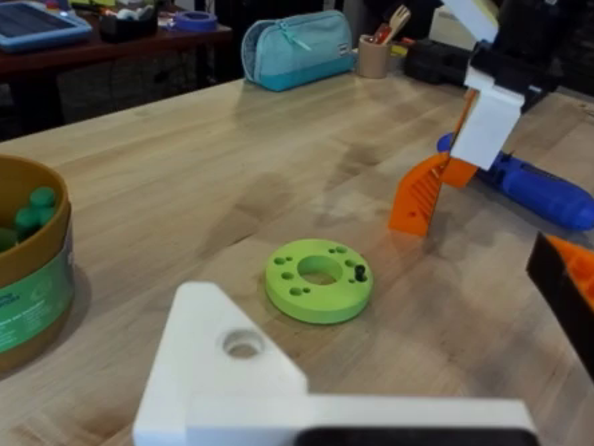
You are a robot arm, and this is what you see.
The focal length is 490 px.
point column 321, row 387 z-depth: 0.33 meters
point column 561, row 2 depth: 0.34 meters
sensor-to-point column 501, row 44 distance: 0.38 meters
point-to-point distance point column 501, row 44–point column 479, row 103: 0.05 meters
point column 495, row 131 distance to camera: 0.37 meters
